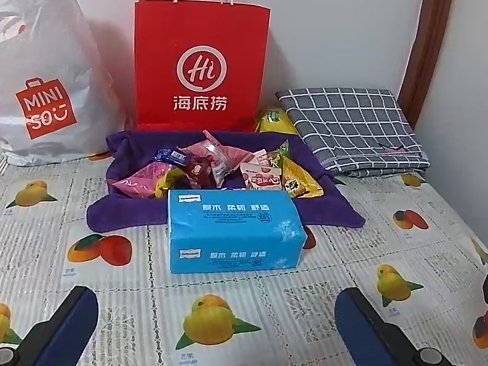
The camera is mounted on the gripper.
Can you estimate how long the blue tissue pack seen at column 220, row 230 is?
15.3 centimetres

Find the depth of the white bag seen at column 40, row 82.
41.8 centimetres

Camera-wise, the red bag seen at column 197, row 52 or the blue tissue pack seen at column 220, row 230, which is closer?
The blue tissue pack

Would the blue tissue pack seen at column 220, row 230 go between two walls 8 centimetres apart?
No

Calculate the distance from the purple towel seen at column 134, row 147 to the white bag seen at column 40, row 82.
20.3 centimetres

